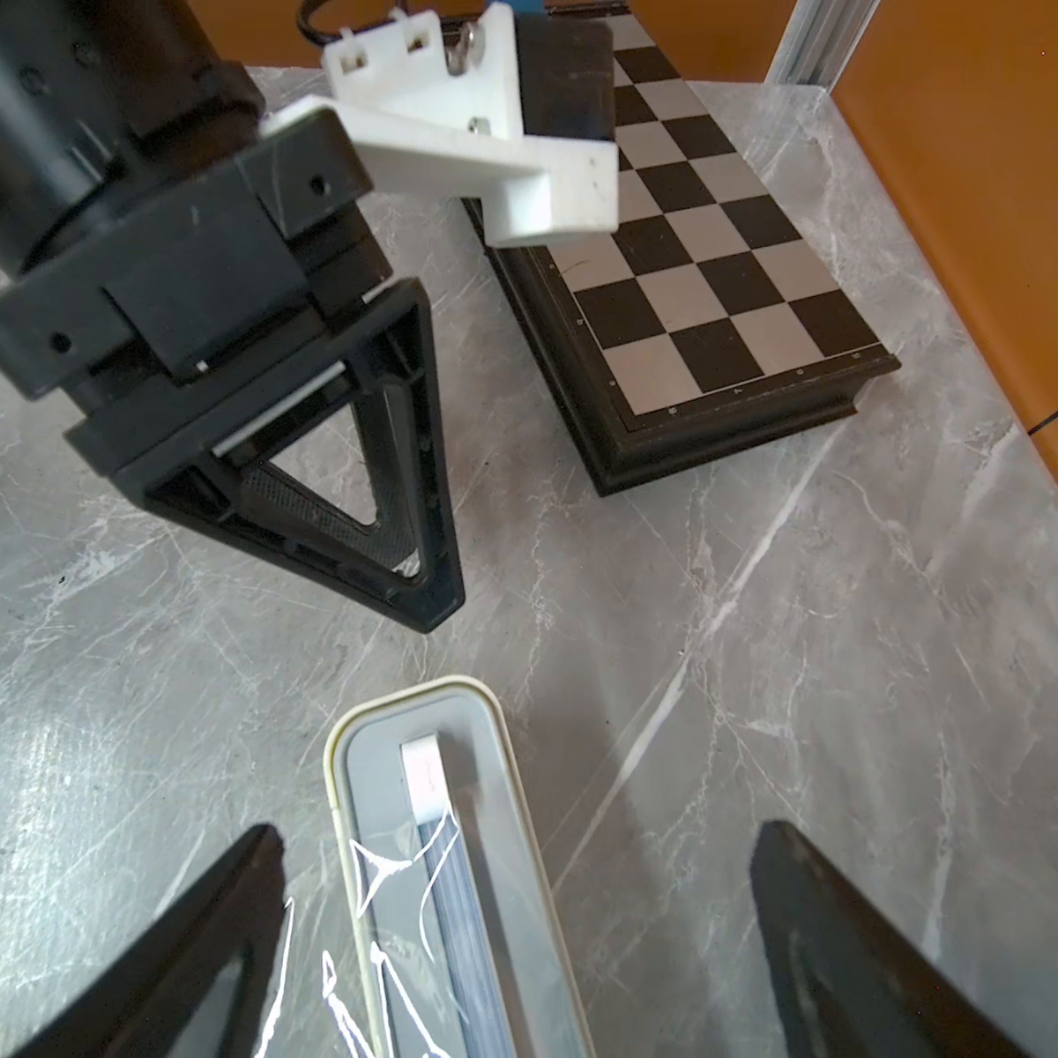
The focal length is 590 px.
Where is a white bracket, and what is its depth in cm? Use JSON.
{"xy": [452, 137], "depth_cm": 13.6}
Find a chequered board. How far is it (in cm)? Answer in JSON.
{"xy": [711, 302], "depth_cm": 30.4}
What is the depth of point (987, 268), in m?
0.388
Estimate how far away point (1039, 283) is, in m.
0.357
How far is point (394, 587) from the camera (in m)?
0.154
